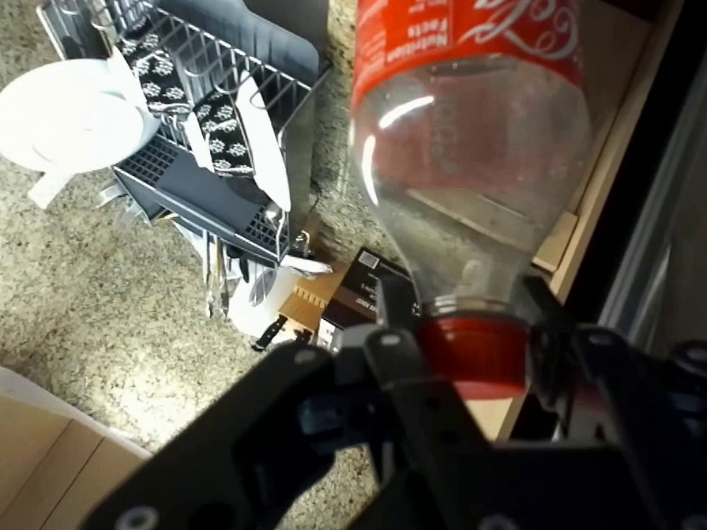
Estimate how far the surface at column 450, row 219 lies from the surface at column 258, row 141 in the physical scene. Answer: distance from the surface at column 258, row 141 to the surface at column 450, row 219 is roughly 64.9 centimetres
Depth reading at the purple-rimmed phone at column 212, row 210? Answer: The camera can't see the purple-rimmed phone from here.
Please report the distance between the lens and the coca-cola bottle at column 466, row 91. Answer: By my estimate, the coca-cola bottle at column 466, row 91 is 14.7 centimetres from the camera.
